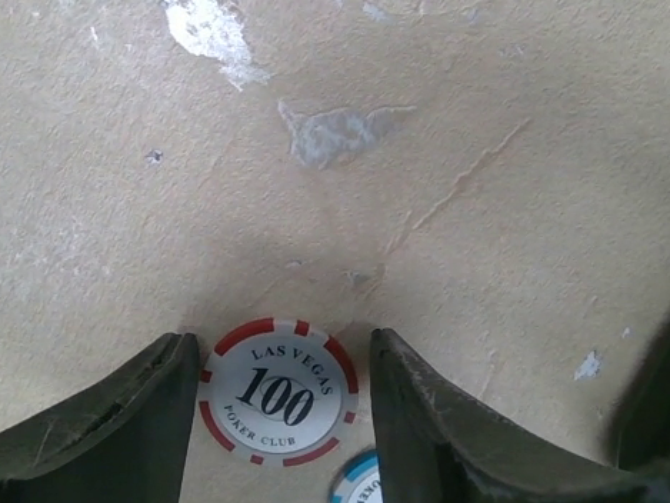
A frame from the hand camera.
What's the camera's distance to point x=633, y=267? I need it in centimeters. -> 15.2 cm
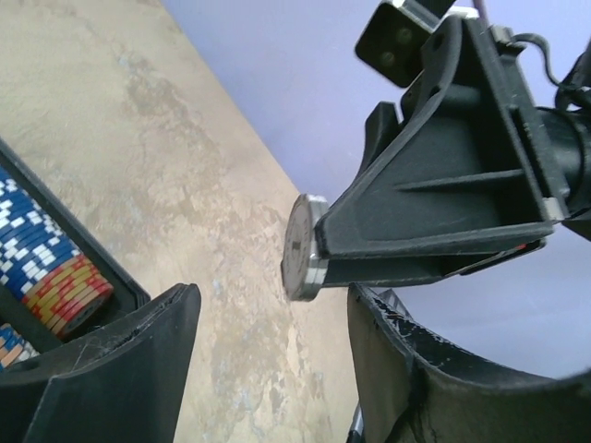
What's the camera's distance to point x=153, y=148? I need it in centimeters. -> 39.1 cm
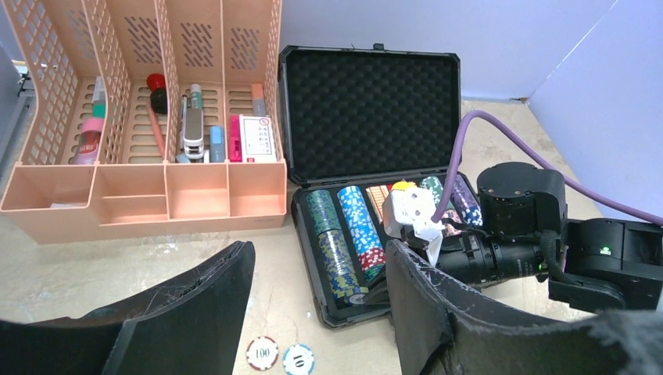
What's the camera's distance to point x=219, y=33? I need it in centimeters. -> 57.1 cm
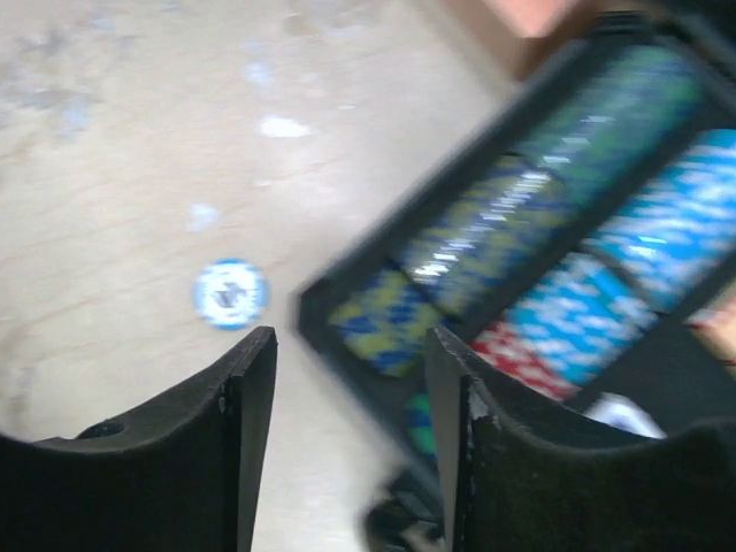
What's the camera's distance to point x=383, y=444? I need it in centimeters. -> 26.7 cm
